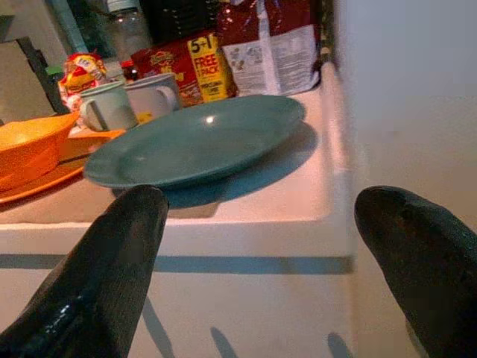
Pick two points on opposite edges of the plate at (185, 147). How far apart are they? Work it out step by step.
Real span: about 21.6 cm
Opposite edges: (85, 175), (303, 115)
Apparent span = sqrt((303 - 85)^2 + (175 - 115)^2) = 226 px
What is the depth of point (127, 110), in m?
0.535
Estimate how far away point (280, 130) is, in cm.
29.1
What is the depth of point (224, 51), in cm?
50.2
